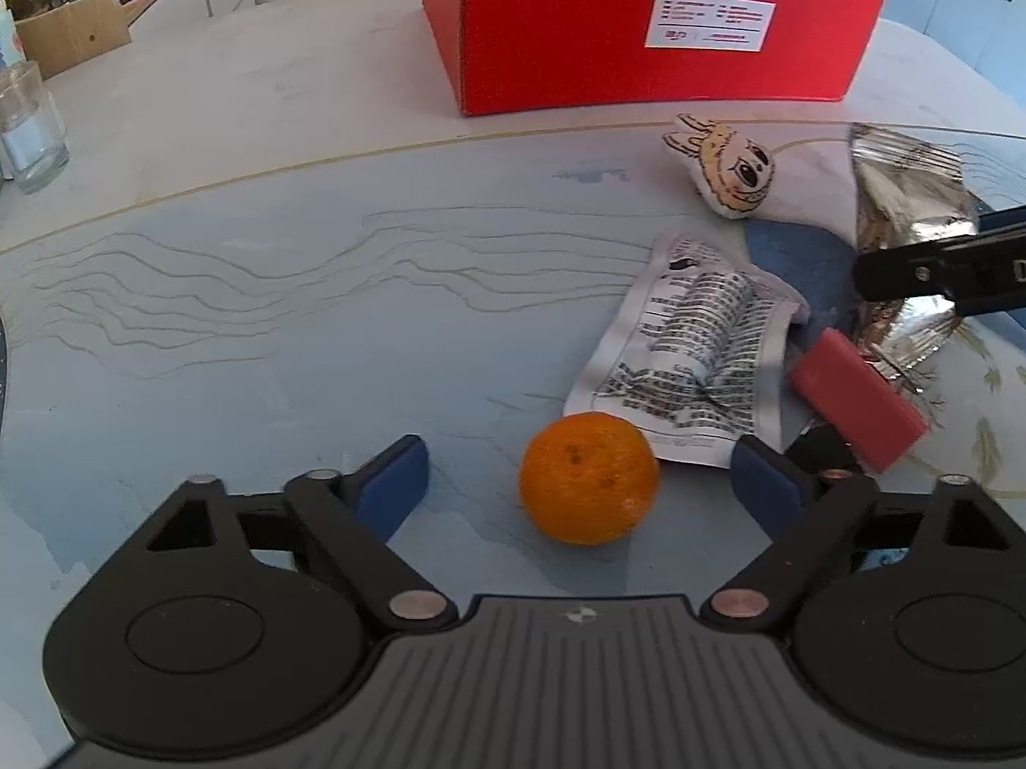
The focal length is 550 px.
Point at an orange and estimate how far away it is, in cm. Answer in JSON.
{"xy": [586, 479], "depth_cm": 13.0}
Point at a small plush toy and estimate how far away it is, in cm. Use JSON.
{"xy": [732, 175], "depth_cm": 23.0}
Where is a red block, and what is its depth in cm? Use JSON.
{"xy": [857, 402], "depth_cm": 16.4}
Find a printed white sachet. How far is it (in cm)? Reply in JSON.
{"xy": [696, 352], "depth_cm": 17.3}
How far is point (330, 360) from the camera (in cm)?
17.7
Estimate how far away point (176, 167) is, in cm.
23.9
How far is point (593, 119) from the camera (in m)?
0.288
